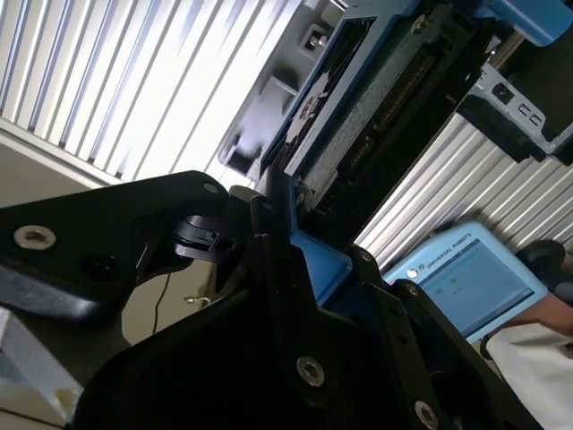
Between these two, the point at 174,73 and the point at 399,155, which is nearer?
the point at 399,155

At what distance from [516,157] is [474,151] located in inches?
5.73

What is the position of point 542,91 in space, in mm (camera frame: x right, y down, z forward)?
(274, -131, 375)

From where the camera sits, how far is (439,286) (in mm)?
562

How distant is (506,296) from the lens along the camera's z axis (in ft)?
1.880

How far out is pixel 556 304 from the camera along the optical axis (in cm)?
62.1

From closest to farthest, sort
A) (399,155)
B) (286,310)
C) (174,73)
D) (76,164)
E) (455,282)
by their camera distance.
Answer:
(286,310), (399,155), (174,73), (76,164), (455,282)

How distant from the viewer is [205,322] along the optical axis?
0.239 ft

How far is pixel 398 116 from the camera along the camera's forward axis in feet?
0.404

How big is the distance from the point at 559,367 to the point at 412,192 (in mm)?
420

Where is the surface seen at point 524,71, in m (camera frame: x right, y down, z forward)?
(0.287, -0.172, 0.421)

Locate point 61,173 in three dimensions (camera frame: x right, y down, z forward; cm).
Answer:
(-31.8, -5.8, 49.7)

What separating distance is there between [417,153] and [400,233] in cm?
44.5

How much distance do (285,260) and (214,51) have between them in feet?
1.311

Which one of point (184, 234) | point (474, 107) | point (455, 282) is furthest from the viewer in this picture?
point (455, 282)

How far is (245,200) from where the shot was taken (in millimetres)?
122

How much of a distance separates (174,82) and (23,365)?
0.431 m

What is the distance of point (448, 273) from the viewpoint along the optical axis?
550mm

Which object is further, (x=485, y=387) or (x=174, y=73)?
(x=174, y=73)

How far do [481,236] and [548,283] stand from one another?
0.476 feet

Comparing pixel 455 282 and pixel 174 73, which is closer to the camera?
pixel 174 73

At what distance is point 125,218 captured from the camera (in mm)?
82

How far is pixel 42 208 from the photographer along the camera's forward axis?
7.3 cm
